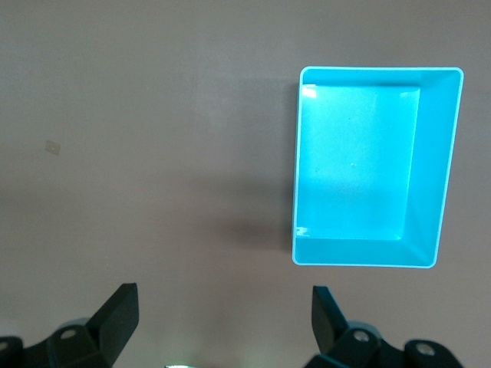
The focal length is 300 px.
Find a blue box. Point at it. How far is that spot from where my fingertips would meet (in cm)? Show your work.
Where the fingertips would meet: pixel (227, 293), depth ≈ 16.4 cm
Blue box: pixel (376, 128), depth ≈ 54.8 cm
Ahead = object depth - fingertip depth = 54.8 - 16.4 = 38.4 cm
Right of the fingertips ≈ 25.0 cm
Down from the fingertips ≈ -16.5 cm
Distance = √(ahead² + right² + down²) = √(38.4² + 25.0² + (-16.5)²) = 48.7 cm
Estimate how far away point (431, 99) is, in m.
0.494
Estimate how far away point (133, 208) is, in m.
0.599
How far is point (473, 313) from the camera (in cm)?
60.6
